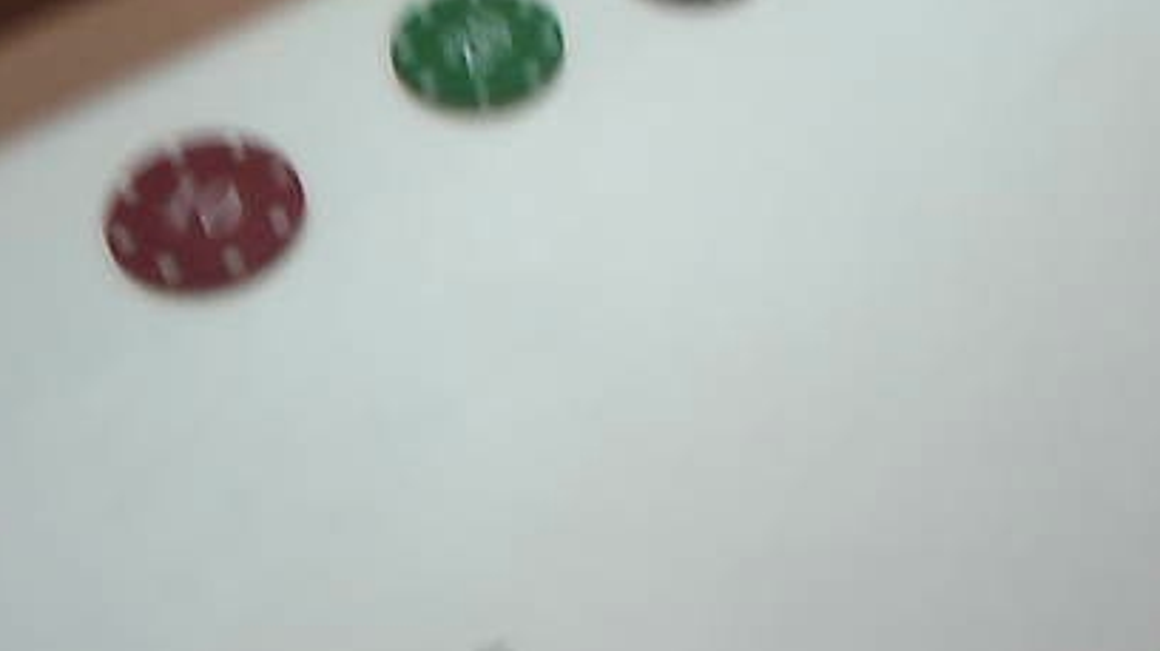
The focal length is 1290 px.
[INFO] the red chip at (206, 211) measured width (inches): 1.5
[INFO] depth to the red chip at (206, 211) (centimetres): 26.0
